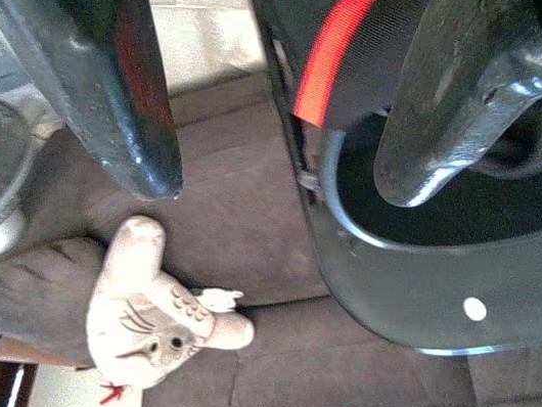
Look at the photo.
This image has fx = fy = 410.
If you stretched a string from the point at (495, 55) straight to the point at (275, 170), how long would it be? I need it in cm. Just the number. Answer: 66.2
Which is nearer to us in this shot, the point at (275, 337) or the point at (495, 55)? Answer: point at (495, 55)
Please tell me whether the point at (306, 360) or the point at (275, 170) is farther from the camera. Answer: point at (306, 360)
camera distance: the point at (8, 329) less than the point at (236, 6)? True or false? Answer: true
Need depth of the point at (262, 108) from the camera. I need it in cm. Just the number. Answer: 78.8
